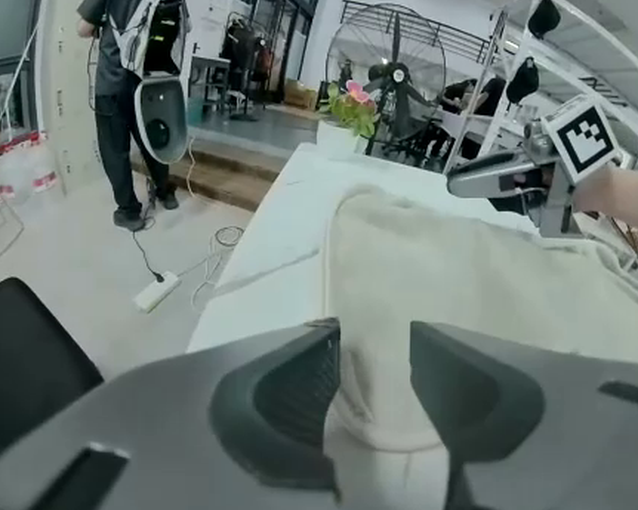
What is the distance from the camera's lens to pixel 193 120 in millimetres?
2217

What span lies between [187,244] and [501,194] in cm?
145.1

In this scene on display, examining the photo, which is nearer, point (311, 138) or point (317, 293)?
point (317, 293)

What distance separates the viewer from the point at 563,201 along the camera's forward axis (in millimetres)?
139

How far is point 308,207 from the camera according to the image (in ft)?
0.851

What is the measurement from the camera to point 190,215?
1472 mm

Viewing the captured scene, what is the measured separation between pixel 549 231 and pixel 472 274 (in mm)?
133

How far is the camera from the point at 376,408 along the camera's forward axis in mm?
108

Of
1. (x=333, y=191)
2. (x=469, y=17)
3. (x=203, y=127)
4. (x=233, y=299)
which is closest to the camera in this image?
(x=233, y=299)

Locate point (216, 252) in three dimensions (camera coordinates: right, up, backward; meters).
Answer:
(-0.577, 0.006, -1.271)

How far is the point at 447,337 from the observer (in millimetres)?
87

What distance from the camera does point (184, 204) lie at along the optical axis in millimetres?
1551

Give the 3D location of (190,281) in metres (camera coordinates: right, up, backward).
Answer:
(-0.633, -0.142, -1.088)

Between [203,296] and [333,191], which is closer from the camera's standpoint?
[333,191]

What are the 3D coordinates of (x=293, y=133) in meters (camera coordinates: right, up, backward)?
(-0.369, 1.499, -2.585)

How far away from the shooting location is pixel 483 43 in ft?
10.690

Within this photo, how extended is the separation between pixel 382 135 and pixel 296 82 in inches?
194.50

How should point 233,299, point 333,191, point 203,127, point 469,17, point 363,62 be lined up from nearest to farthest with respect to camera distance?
point 233,299 → point 333,191 → point 363,62 → point 203,127 → point 469,17

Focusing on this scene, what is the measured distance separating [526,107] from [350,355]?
21.983 feet

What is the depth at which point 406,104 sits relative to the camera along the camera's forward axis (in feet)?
3.482

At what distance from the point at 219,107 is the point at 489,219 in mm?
3738

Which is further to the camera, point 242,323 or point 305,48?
point 305,48

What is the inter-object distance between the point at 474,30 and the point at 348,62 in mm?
6681
